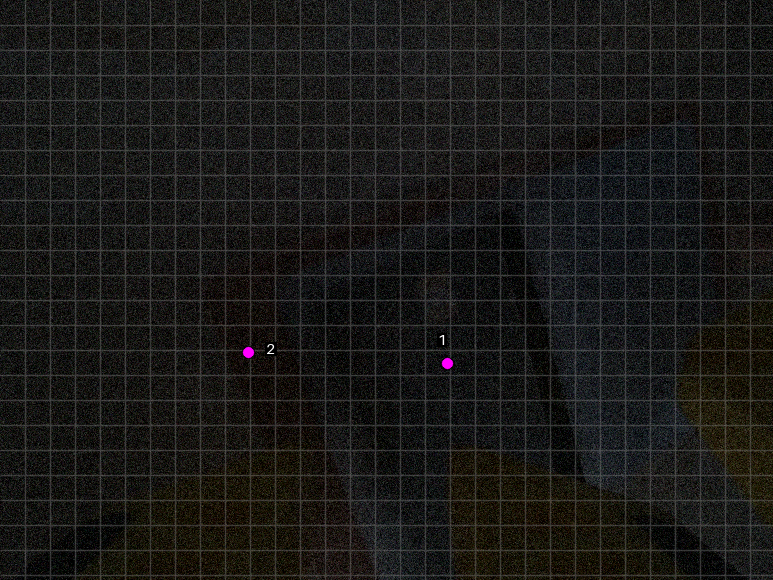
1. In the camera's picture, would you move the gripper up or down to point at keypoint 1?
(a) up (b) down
(a)
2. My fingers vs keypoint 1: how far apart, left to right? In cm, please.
Right by 1.5 cm
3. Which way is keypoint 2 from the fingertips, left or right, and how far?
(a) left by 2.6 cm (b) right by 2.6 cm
(a)
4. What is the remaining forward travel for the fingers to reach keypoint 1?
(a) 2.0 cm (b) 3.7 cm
(a)
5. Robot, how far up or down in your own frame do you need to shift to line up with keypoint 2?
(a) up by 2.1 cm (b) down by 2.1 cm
(a)
